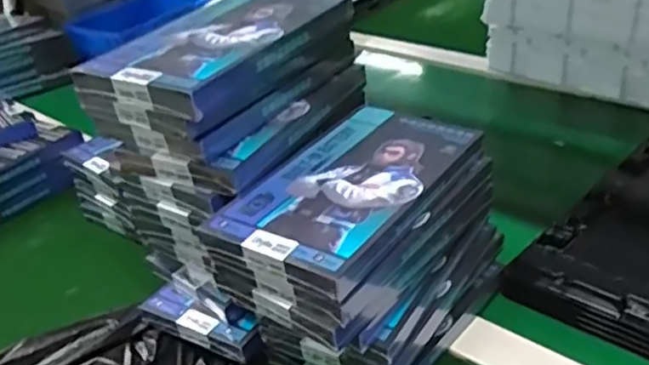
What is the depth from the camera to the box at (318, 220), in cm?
39.0
